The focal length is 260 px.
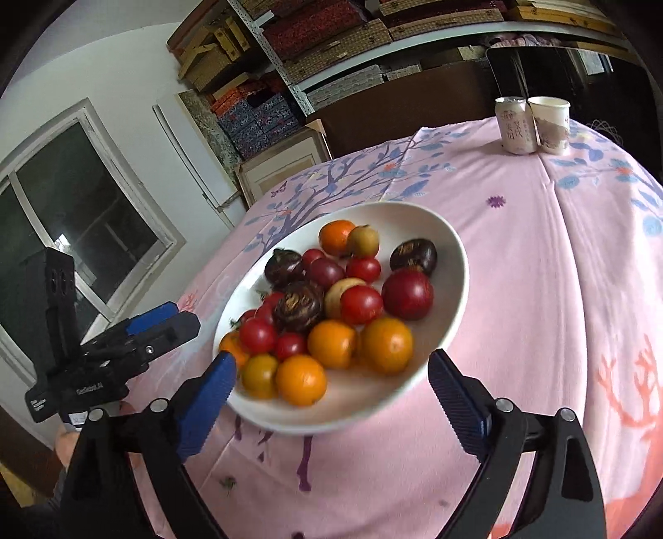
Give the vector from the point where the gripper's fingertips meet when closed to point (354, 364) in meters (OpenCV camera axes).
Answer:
(0.013, 0.021, 0.045)

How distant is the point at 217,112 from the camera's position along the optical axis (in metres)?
1.282

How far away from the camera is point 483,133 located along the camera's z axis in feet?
1.258

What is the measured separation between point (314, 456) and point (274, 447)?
0.125 feet

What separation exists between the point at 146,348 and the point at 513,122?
19.41 inches

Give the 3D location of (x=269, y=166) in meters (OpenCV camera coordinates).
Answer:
(-0.364, -0.661, 1.326)

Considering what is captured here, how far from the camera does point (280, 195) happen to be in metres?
0.644

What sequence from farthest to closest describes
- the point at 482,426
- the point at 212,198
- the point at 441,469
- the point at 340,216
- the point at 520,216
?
the point at 212,198 > the point at 340,216 > the point at 520,216 > the point at 441,469 > the point at 482,426

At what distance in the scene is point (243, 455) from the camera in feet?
0.566

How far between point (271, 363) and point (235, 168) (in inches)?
62.77

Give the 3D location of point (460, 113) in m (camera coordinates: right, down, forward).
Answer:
(0.548, -0.730, 0.827)

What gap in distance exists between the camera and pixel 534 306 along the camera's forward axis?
0.482 feet

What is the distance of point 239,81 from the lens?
1146 millimetres

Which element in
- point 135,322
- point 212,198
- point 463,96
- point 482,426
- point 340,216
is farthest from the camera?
point 212,198

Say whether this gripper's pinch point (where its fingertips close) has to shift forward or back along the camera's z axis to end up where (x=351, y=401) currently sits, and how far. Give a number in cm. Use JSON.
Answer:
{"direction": "forward", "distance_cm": 3.0}

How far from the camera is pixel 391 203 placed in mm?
270

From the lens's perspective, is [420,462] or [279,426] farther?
[279,426]

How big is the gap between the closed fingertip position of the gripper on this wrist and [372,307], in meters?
0.051

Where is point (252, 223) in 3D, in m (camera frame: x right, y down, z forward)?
(-0.190, -0.140, 0.571)

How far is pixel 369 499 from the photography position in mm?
114

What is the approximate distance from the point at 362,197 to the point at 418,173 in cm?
10.4

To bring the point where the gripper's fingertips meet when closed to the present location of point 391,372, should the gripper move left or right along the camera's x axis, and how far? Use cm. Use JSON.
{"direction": "right", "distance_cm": 3.6}

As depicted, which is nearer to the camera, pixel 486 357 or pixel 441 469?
pixel 441 469

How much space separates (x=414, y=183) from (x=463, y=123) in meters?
0.302

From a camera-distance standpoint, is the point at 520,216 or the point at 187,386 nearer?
the point at 187,386

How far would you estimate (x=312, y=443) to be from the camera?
6.34 inches

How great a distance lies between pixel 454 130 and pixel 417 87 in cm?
63.9
